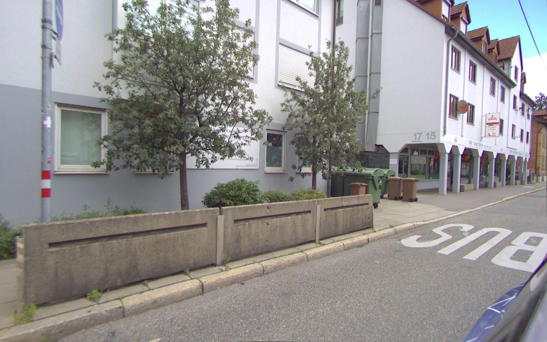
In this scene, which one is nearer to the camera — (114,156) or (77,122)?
(114,156)

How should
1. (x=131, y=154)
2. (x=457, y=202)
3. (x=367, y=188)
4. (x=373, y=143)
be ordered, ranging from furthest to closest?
(x=373, y=143)
(x=457, y=202)
(x=367, y=188)
(x=131, y=154)

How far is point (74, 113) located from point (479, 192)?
2139 cm

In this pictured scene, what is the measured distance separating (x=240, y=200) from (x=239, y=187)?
1.05 ft

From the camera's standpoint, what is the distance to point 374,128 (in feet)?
61.5

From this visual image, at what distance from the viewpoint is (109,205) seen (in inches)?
250

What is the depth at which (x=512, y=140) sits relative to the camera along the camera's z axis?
2654 centimetres

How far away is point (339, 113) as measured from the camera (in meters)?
10.3

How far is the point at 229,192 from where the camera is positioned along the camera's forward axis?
20.3 feet

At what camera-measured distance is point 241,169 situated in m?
8.66

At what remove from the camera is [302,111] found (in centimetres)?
840

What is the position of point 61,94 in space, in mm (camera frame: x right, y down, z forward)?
(-4207, -1417, 5717)

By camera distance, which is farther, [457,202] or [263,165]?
[457,202]

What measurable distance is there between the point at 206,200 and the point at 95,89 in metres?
3.31

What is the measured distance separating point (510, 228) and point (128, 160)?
958 centimetres

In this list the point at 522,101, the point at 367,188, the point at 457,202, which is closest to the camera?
the point at 367,188

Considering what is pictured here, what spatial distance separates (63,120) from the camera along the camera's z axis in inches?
239

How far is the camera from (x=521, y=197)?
16521 mm

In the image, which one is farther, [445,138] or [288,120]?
[445,138]

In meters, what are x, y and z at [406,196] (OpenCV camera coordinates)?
(6.35, 1.29, 13.16)

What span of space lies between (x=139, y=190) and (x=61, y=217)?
2.09 meters

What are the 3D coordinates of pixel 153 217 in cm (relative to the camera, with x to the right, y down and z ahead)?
(-288, 117, 700)

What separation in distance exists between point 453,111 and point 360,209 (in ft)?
48.0
